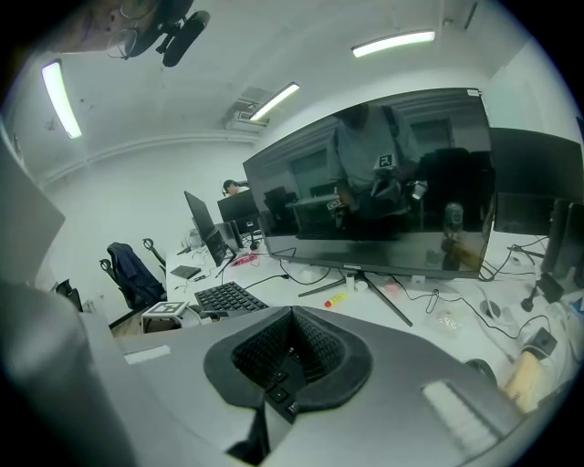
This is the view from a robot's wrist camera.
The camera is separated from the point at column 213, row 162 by 2.84 meters.
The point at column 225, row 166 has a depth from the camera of 3.09 meters.
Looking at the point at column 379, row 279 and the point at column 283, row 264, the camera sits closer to the point at column 379, row 279.
